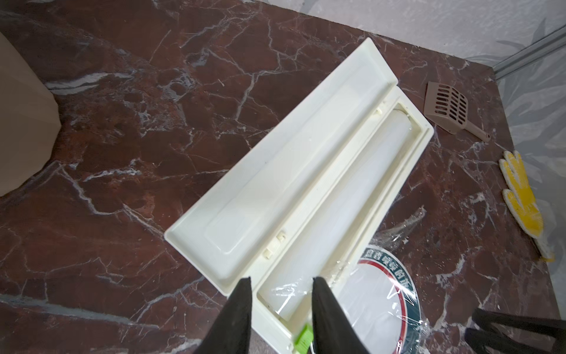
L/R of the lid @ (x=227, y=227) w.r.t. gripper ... left
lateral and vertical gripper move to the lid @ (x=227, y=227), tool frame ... left by 5cm, down by 3cm
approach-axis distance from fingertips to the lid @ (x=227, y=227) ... 8cm
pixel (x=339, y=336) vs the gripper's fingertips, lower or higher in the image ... lower
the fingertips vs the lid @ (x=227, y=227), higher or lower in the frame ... lower
